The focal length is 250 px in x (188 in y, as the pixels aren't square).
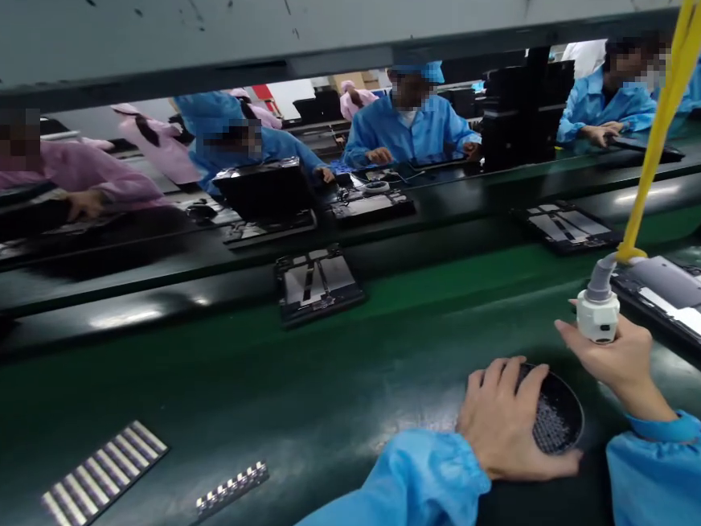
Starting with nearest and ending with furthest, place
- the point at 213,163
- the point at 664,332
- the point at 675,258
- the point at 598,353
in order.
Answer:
the point at 598,353 < the point at 664,332 < the point at 675,258 < the point at 213,163

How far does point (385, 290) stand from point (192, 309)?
16.39 inches

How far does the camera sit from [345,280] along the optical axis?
530 millimetres

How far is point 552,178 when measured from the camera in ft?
2.80

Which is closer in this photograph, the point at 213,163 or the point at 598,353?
the point at 598,353

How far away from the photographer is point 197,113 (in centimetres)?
89.3

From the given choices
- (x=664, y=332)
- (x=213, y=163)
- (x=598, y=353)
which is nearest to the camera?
(x=598, y=353)

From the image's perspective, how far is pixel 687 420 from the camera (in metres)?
0.14

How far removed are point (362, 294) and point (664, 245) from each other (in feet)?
1.91

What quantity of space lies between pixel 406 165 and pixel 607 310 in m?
1.06

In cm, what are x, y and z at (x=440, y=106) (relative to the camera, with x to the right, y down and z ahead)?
(38.5, -91.4, 103.2)

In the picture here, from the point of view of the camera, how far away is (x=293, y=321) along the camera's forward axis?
0.48 meters

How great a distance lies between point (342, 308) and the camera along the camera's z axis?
47.0 cm

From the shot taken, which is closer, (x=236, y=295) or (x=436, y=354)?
(x=436, y=354)

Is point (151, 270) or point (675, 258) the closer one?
point (675, 258)

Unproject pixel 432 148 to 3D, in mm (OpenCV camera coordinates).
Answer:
(387, -733, 1141)

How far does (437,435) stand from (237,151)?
4.207 ft

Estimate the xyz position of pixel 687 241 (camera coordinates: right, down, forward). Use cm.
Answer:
(61.4, -5.6, 30.0)

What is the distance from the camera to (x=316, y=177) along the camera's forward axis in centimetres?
116.8

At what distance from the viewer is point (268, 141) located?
3.799ft

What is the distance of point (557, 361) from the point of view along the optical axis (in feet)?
0.93

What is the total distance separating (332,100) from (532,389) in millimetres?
3927

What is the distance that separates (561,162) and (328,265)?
1089 millimetres
